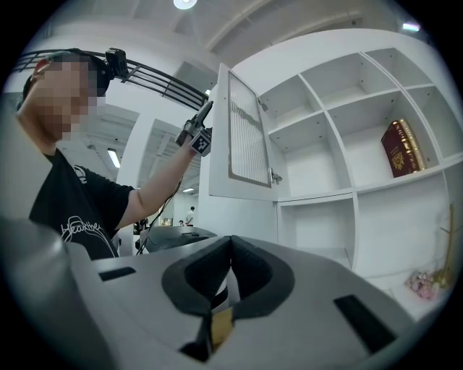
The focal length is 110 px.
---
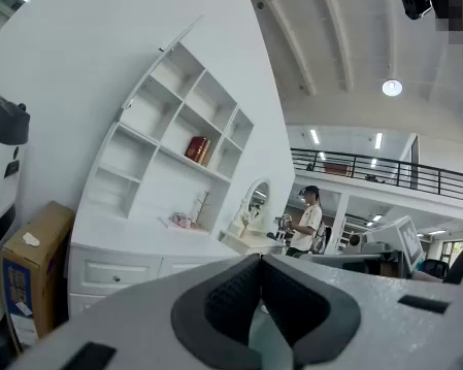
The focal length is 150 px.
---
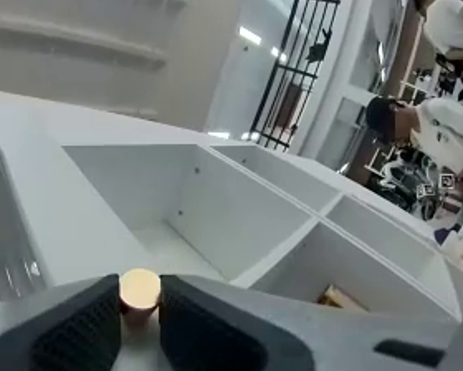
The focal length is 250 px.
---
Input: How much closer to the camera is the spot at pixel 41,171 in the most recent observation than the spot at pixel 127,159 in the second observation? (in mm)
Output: 831
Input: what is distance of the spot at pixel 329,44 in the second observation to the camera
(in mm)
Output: 3148
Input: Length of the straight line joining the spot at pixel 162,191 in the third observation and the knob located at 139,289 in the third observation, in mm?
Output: 499
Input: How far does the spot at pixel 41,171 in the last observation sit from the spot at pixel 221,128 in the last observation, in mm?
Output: 6322
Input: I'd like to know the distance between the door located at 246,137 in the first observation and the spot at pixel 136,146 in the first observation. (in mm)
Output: 1306
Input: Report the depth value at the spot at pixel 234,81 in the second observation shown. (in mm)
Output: 1485
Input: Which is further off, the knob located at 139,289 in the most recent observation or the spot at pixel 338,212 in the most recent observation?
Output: spot at pixel 338,212 in the most recent observation
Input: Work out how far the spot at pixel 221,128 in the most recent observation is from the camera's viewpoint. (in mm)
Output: 6311
